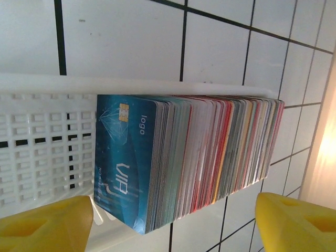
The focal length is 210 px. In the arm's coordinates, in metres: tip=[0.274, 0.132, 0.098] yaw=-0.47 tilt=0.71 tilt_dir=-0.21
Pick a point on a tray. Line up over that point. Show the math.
Tray: pixel (47, 131)
Where the gripper would land: (120, 165)
Offset right in the picture ≈ -0.031 m
Offset up in the picture ≈ 0.021 m
Picture right, in the arm's axes = (cos(yaw), sin(yaw)) = (cos(-0.47), sin(-0.47)) = (0.892, -0.453)
Picture up, in the arm's axes = (-sin(yaw), cos(yaw)) = (0.453, 0.892)
Move = offset right · picture right + offset up · picture up = -0.031 · (0.892, -0.453) + 0.021 · (0.453, 0.892) = (-0.018, 0.033) m
New position = tip + move = (0.274, 0.132) + (-0.018, 0.033) = (0.256, 0.165) m
Length of the move = √((-0.018)² + 0.033²) = 0.038 m
Lined up already (within 0.02 m)? 0.038 ≥ 0.02, so no
